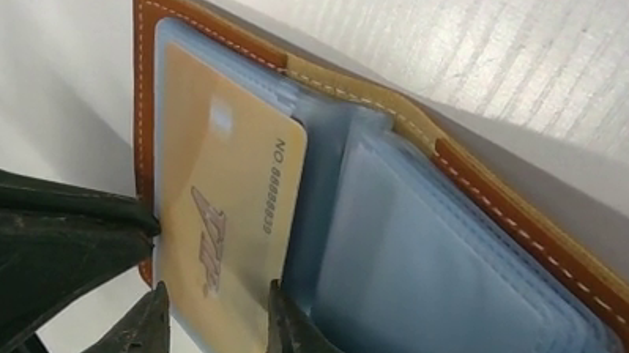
Fingertips: closer than 8 cm to the gold card near [230, 156]?
=> Yes.
